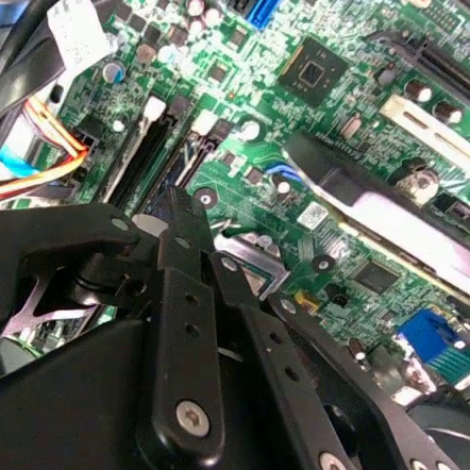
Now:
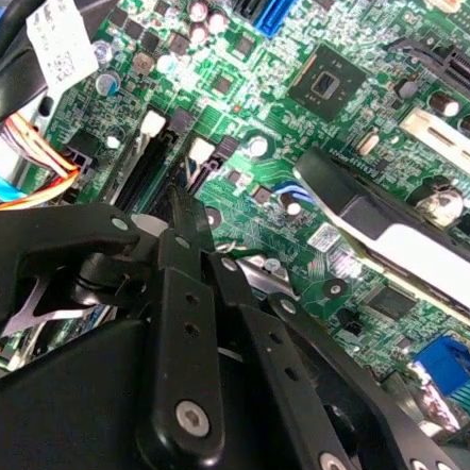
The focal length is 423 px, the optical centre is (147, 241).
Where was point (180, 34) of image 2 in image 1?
[179, 27]
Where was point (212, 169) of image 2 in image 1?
[208, 151]
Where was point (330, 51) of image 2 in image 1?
[315, 43]
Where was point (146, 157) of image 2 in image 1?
[148, 139]
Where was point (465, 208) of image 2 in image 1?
[441, 188]
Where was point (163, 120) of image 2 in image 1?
[163, 105]
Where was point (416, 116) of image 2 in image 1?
[393, 102]
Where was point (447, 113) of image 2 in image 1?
[421, 98]
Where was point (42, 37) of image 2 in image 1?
[61, 27]
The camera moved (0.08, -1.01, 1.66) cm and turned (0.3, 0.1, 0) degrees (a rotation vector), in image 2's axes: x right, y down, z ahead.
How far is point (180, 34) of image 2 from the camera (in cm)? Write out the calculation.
In image 1: (179, 27)
Lens distortion: small
With the camera's turn undone = (179, 27) rotated by (-0.3, -0.1, 0) degrees = (178, 30)
Parallax in y = 30 - 34 = -4 px, too small to triangulate
Depth ≈ 15.3 cm
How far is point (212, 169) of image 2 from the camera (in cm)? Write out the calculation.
In image 1: (208, 151)
Lens distortion: small
With the camera's turn undone = (208, 151) rotated by (-0.3, -0.1, 0) degrees = (207, 153)
Parallax in y = 153 - 169 = -16 px
Pixels from centre = 153 - 241 = -88 px
Depth = (focal length · move down - pixels from centre · move ahead) / parallax = (423 · (-1.01) - (-88) · 1.66) / (-16) = (-427.23 - (-146.08)) / (-16) = -281.15 / (-16) = 17.6 cm
